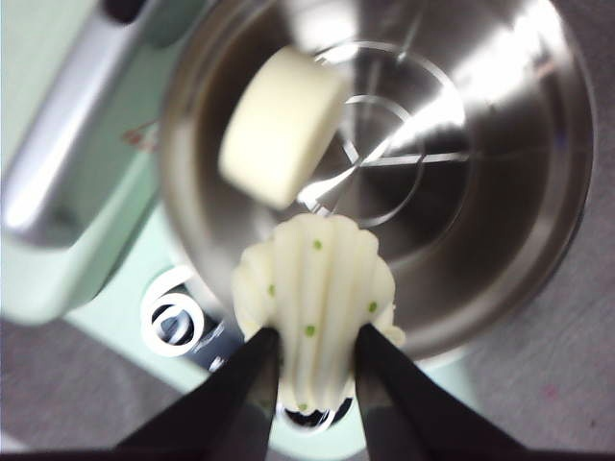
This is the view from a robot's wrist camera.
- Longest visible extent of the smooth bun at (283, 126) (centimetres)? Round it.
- close to 6 centimetres
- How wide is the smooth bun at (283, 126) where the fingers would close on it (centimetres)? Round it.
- The smooth bun at (283, 126): about 4 centimetres.
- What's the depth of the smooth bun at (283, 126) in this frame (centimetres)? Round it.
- About 16 centimetres.
